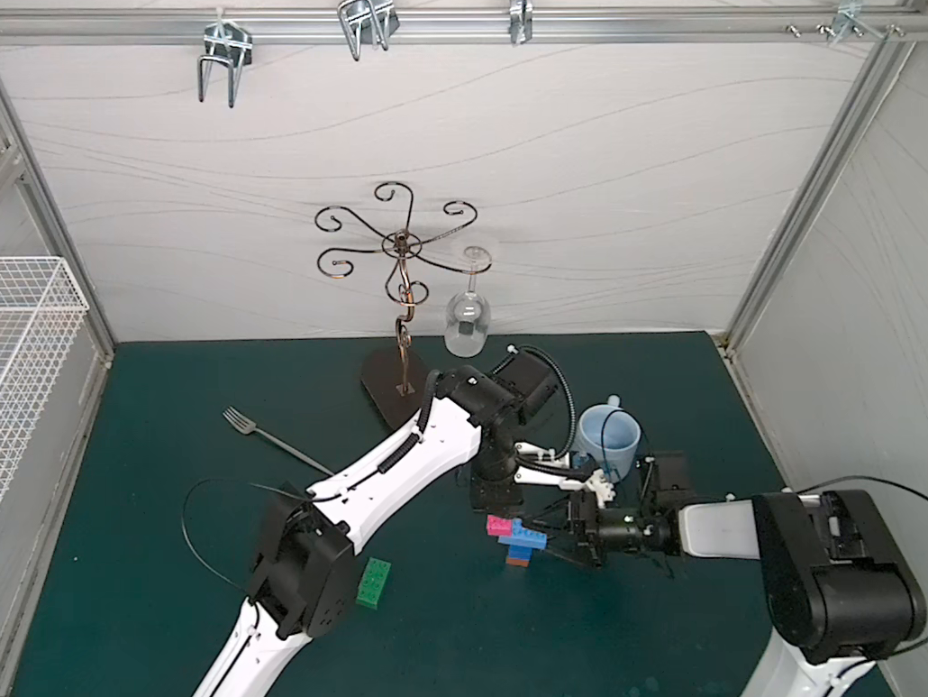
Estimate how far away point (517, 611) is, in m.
0.948
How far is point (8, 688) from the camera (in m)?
0.848
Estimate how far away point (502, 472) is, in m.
0.792
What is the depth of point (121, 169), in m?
1.013
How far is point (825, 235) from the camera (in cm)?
103.5
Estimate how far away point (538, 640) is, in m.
0.898
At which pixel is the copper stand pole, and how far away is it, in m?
(402, 249), 0.916 m
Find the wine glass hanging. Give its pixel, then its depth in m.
(468, 321), 0.996 m
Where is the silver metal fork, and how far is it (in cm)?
(240, 421), 113.3 cm
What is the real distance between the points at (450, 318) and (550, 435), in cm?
27.5
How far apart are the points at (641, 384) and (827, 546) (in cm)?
63.5
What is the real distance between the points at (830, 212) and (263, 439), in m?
0.969
